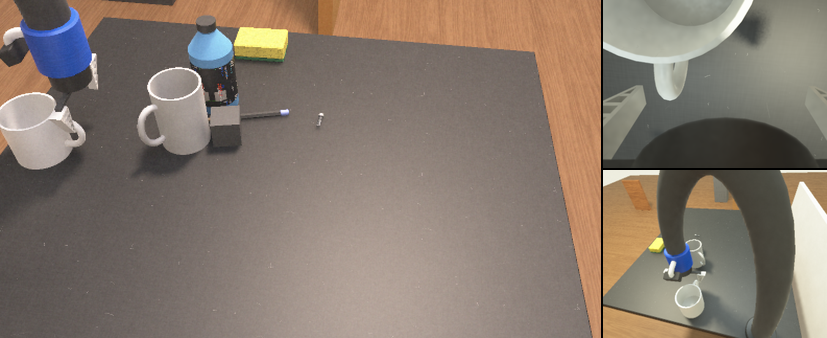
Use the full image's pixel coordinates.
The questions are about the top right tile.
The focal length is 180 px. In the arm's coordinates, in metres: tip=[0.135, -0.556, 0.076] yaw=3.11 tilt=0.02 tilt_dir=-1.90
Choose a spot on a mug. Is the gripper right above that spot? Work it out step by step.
Mug: pixel (669, 13)
Spot straight below the gripper: (725, 59)
Gap right in the image ≈ -0.044 m
Gap up in the image ≈ 0.040 m
Image right, in the arm's axes = (cos(yaw), sin(yaw)) = (cos(3.11), sin(3.11)) = (-1.000, 0.032)
Image up, in the arm's axes = (-sin(yaw), cos(yaw)) = (-0.032, -1.000)
Move = gap right × image right + gap up × image up = -0.044 × (-1.000, 0.032) + 0.040 × (-0.032, -1.000) = (0.043, -0.041) m
New position = tip + move = (0.135, -0.556) + (0.043, -0.041) = (0.178, -0.597) m
Length of the move = √(0.043² + (-0.041)²) = 0.059 m
Lined up (within 0.02 m)? 0.059 ≥ 0.02, so no
